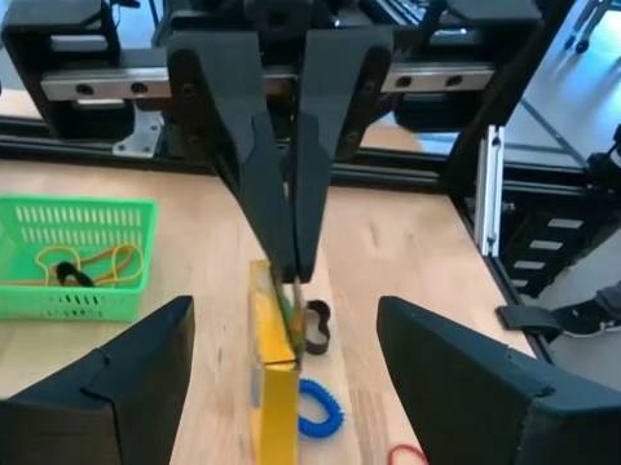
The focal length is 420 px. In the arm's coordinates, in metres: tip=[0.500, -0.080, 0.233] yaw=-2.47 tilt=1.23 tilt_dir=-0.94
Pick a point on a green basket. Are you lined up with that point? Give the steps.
Green basket: at (29, 224)
Spot straight below the gripper: below the picture
Error right in the picture: about -0.206 m
Error up in the picture: about 0.249 m
Picture right, in the arm's axes = (cos(yaw), sin(yaw)) = (cos(-2.47), sin(-2.47)) = (-0.783, -0.622)
Picture up, in the arm's axes = (-sin(yaw), cos(yaw)) = (0.622, -0.783)
Move = error right * picture right + error up * picture up = -0.206 * (-0.783, -0.622) + 0.249 * (0.622, -0.783) = (0.316, -0.067) m
Target = tip + move = (0.500, -0.080) + (0.316, -0.067) = (0.816, -0.147) m
Distance to move = sqrt(0.316^2 + (-0.067)^2) = 0.323 m
Lined up (within 0.02 m)? 0.323 >= 0.02, so no
